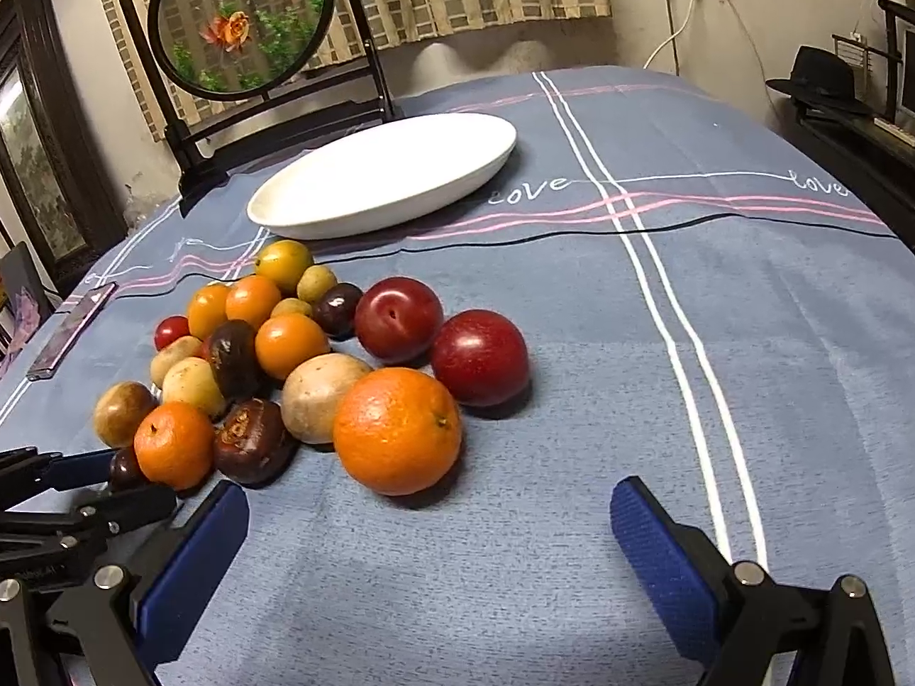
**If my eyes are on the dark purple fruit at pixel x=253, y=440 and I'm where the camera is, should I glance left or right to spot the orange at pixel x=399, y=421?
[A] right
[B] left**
[A] right

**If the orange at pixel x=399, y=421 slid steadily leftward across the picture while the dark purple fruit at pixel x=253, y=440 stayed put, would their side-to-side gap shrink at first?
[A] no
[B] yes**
[B] yes

